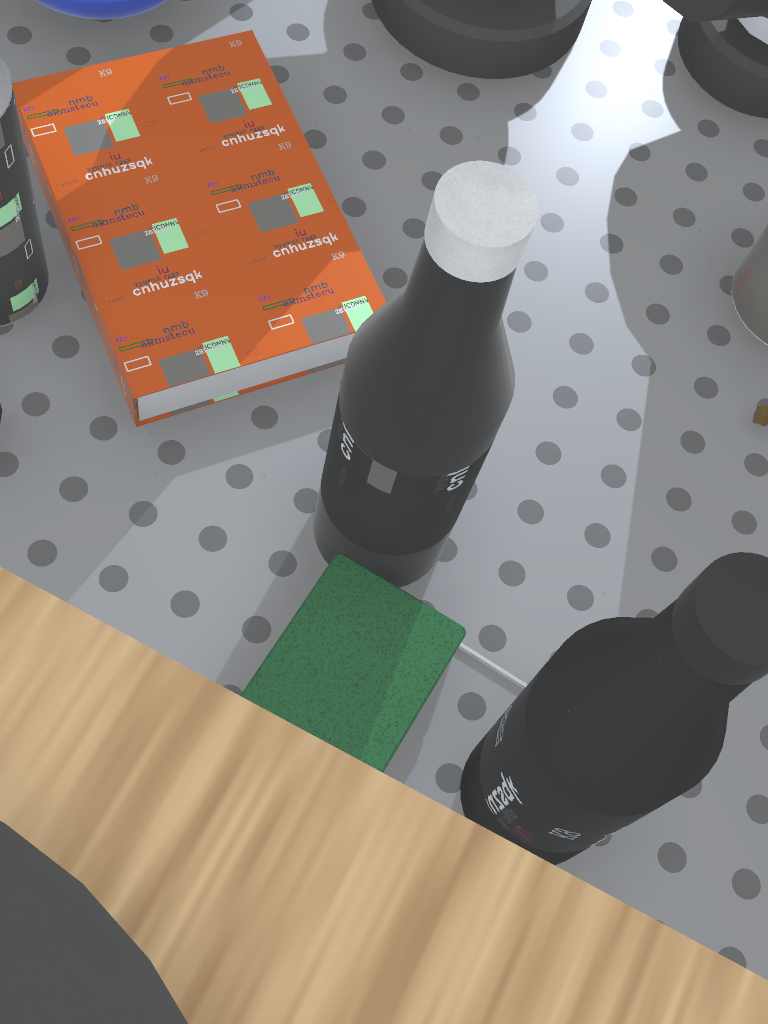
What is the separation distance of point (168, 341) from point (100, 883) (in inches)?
15.05

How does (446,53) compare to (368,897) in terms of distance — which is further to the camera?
(446,53)

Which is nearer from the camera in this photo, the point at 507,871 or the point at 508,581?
the point at 507,871

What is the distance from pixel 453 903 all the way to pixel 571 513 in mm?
383

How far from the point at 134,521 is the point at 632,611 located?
0.738 ft

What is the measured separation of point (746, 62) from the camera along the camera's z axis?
662mm

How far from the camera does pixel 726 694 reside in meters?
0.330

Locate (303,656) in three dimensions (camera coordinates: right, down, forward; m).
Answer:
(-0.032, 0.058, 0.503)

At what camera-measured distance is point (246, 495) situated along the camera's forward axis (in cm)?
55.8

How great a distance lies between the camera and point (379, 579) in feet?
1.710

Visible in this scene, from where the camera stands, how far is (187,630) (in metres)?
0.529

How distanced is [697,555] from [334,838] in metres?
0.400

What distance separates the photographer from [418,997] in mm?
199

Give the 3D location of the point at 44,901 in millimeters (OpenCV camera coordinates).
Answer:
(-50, 57, 184)

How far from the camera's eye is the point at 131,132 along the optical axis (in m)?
0.598

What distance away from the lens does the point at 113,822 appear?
204 millimetres

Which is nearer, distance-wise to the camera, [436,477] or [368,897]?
[368,897]
